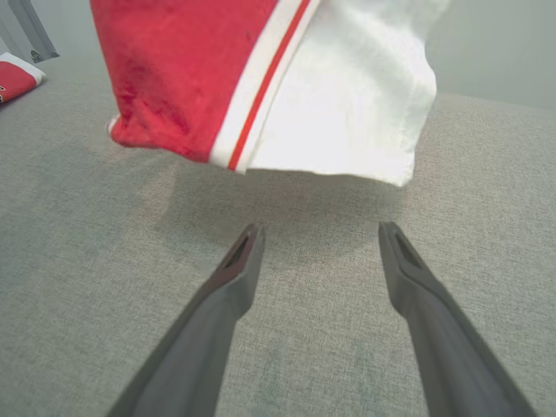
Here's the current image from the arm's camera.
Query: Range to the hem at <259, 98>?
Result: 13.5 cm.
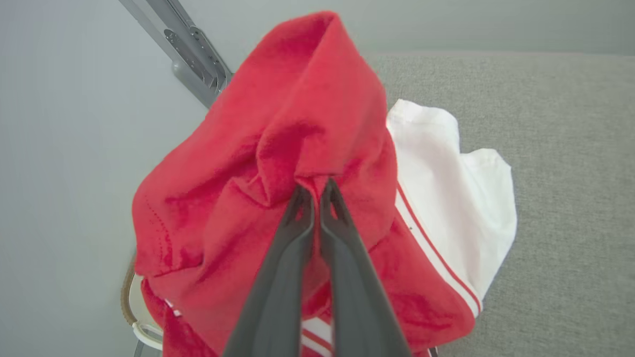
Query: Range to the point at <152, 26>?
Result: 51.5 cm.
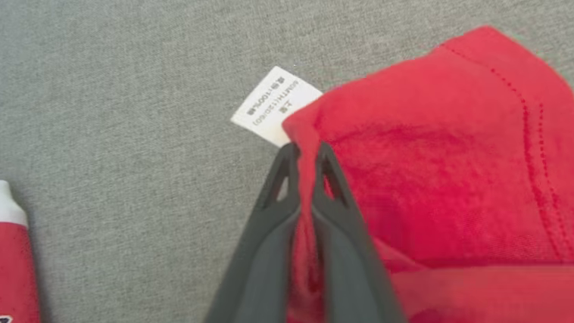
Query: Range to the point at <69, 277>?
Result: 17.8 cm.
